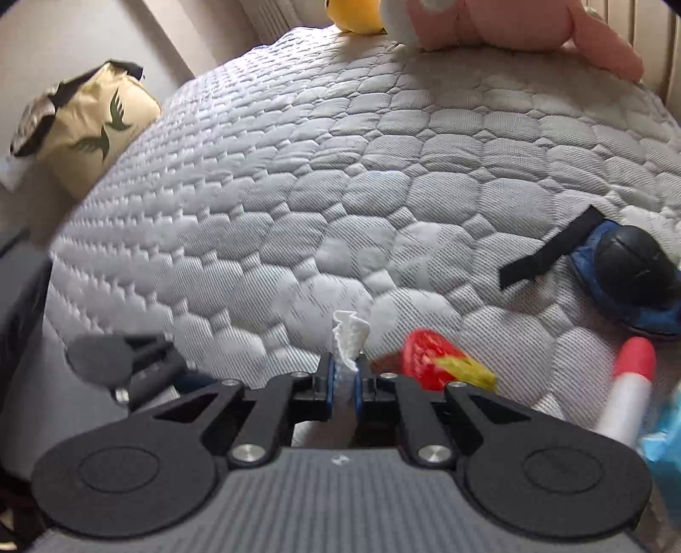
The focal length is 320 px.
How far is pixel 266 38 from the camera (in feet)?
5.38

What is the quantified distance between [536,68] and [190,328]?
0.62m

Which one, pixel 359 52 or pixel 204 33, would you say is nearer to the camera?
pixel 359 52

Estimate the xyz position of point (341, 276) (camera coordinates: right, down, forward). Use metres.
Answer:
(-0.001, -0.010, 0.272)

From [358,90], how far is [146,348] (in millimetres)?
498

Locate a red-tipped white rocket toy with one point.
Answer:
(629, 383)

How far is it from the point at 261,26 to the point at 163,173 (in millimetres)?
1837

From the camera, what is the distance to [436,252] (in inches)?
9.78

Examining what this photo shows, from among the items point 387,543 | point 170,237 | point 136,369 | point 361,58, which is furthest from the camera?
point 361,58

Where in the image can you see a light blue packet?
(664, 446)

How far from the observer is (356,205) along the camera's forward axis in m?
0.31

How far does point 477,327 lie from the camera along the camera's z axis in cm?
20.6

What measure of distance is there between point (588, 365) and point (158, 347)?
11.08 inches

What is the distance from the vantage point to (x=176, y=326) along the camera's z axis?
0.31 meters

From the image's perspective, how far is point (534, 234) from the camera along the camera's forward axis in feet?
0.74

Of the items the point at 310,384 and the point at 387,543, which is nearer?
the point at 387,543

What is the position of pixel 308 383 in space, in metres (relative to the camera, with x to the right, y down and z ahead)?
(-0.011, 0.031, 0.100)

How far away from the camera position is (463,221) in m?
0.26

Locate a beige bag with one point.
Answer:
(89, 123)

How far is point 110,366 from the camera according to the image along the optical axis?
13.4 centimetres

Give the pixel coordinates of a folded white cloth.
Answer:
(347,335)
